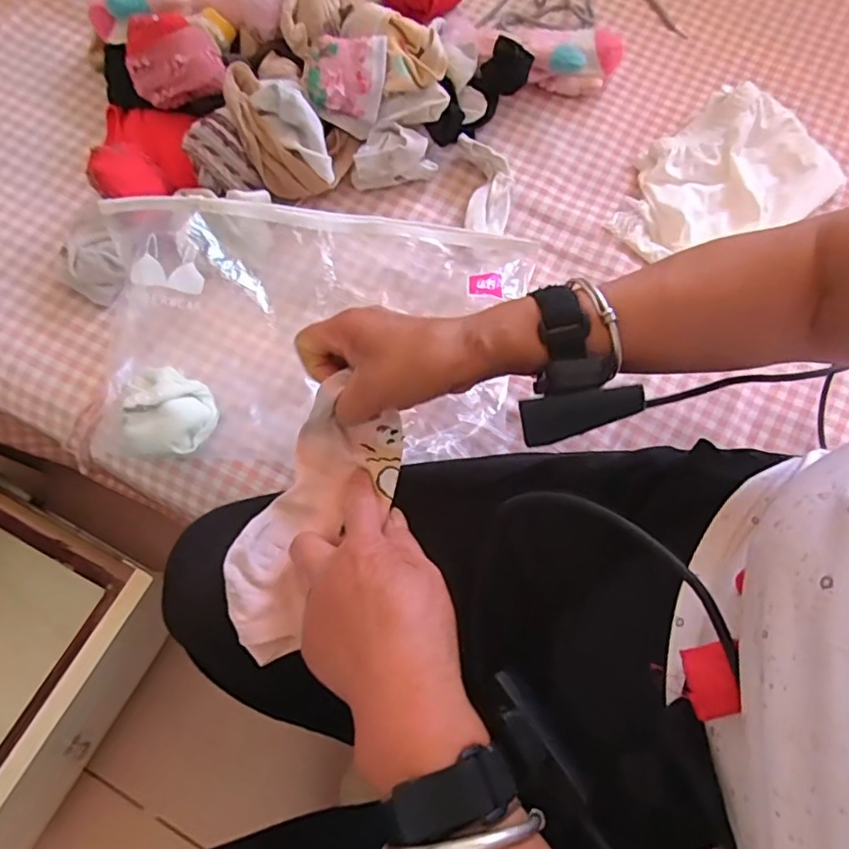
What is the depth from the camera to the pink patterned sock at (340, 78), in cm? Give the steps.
Edge pixels: (371, 36), (371, 122)
Physical size across the view ≈ 8.0 cm
Size in pixels = 122 - 36 = 86 px
Focal length ≈ 570 px
Depth = focal length × physical size / size in pixels = 570 × 8.0 / 86 = 53.0 cm
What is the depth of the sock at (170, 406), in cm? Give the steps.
Edge pixels: (121, 412), (219, 412)
Physical size across the view ≈ 8.4 cm
Size in pixels = 219 - 121 = 98 px
Depth = focal length × physical size / size in pixels = 570 × 8.4 / 98 = 48.9 cm
